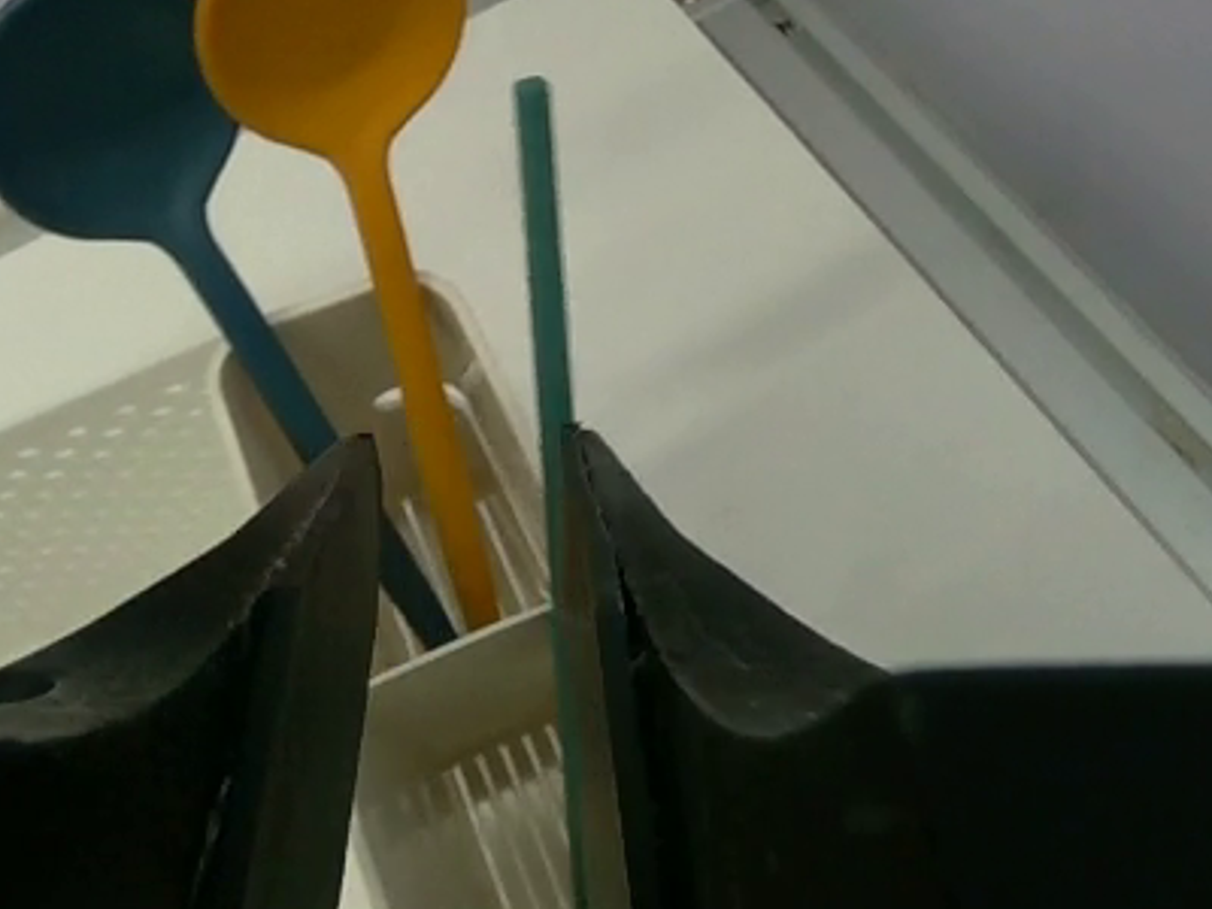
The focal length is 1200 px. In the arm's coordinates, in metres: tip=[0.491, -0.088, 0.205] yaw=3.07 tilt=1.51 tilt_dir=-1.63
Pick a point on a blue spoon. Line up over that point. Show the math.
Blue spoon: at (95, 125)
Where the gripper would land: (639, 808)
Offset right in the picture: about -0.052 m
Offset up in the picture: about 0.053 m
Picture right, in the arm's axes = (cos(yaw), sin(yaw)) = (cos(3.07), sin(3.07)) = (-0.997, 0.072)
Picture up, in the arm's axes = (-sin(yaw), cos(yaw)) = (-0.072, -0.997)
Move = offset right * picture right + offset up * picture up = -0.052 * (-0.997, 0.072) + 0.053 * (-0.072, -0.997) = (0.048, -0.057) m
Goal = tip + move = (0.491, -0.088) + (0.048, -0.057) = (0.539, -0.145) m
Length of the move = sqrt(0.048^2 + (-0.057)^2) = 0.075 m
Already lined up (within 0.02 m)? 0.075 >= 0.02, so no
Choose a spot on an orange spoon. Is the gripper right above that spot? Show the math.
Orange spoon: at (331, 13)
Where the gripper would land: (639, 808)
Offset right in the picture: about -0.017 m
Offset up in the picture: about 0.068 m
Picture right, in the arm's axes = (cos(yaw), sin(yaw)) = (cos(3.07), sin(3.07)) = (-0.997, 0.072)
Picture up, in the arm's axes = (-sin(yaw), cos(yaw)) = (-0.072, -0.997)
Move = offset right * picture right + offset up * picture up = -0.017 * (-0.997, 0.072) + 0.068 * (-0.072, -0.997) = (0.012, -0.069) m
Goal = tip + move = (0.491, -0.088) + (0.012, -0.069) = (0.503, -0.157) m
Length of the move = sqrt(0.012^2 + (-0.069)^2) = 0.070 m
Lined up (within 0.02 m)? 0.070 >= 0.02, so no
